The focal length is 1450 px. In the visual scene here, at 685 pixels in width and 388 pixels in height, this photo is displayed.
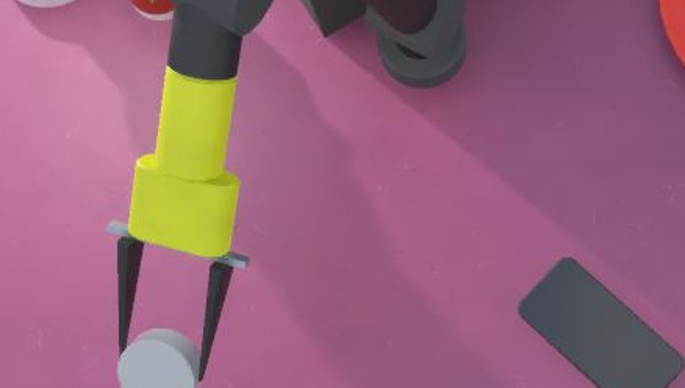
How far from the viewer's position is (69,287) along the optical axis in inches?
54.19

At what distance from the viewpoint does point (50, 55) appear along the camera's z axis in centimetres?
144.0

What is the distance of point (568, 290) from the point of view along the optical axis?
4.286 ft

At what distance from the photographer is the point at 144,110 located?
1.413 metres

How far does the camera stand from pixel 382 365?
1.319m

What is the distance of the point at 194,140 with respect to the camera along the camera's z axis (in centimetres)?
103.0

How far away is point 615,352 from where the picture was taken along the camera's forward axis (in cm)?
128.6

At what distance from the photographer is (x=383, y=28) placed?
1296 mm

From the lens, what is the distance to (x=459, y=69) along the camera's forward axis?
1.378 metres
